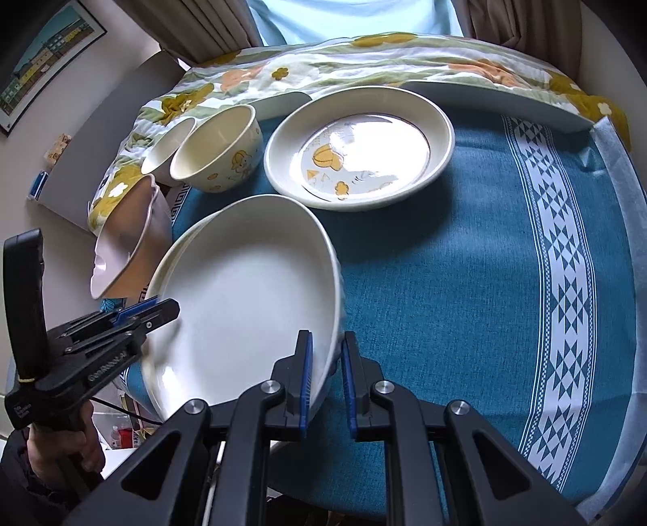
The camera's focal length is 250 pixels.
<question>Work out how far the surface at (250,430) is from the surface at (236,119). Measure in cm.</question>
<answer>30.0</answer>
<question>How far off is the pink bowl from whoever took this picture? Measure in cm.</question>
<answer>28.2</answer>
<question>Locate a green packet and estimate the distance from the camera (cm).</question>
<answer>can't see any green packet</answer>
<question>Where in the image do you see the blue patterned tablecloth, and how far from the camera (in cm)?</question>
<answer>(485,263), 15.1cm</answer>
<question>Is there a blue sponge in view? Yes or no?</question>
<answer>no</answer>
